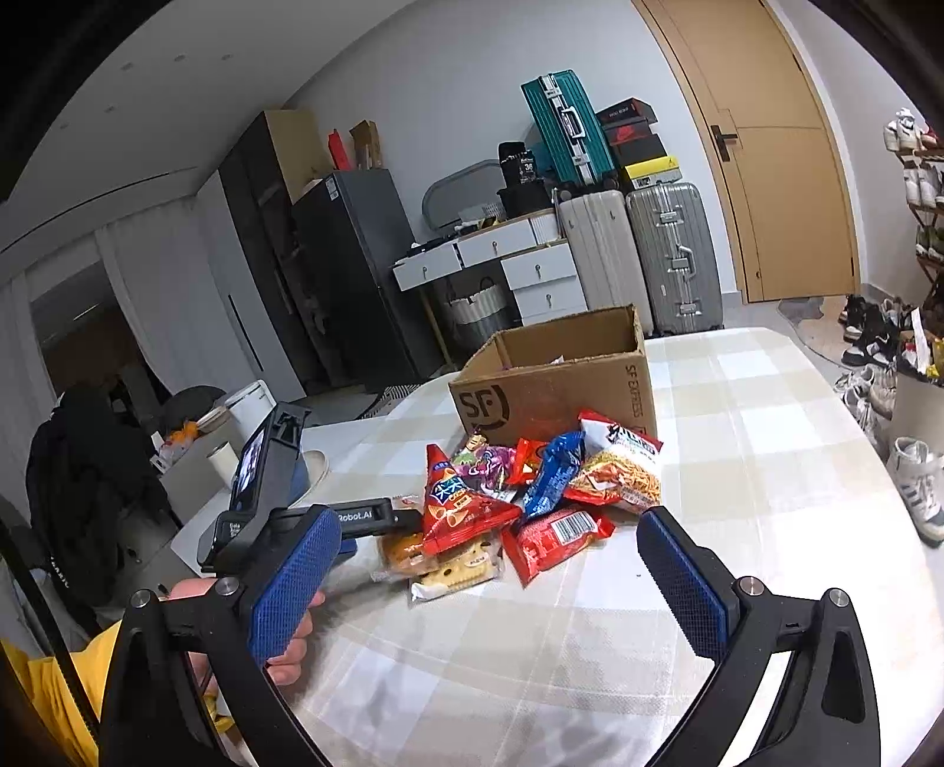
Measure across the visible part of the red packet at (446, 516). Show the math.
Actual span: about 6.0 cm
Opposite edges: (422, 549), (468, 487)
Span in pixels = sqrt((468 - 422)^2 + (549 - 487)^2) = 77 px
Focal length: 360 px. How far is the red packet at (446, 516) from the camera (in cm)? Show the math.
Depth = focal length * actual span / span in pixels = 360 * 6.0 / 77 = 28.1 cm
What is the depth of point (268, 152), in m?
1.693
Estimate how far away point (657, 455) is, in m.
0.283
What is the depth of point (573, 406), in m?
0.325
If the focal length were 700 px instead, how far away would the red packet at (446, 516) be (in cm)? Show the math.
Depth = focal length * actual span / span in pixels = 700 * 6.0 / 77 = 54.5 cm
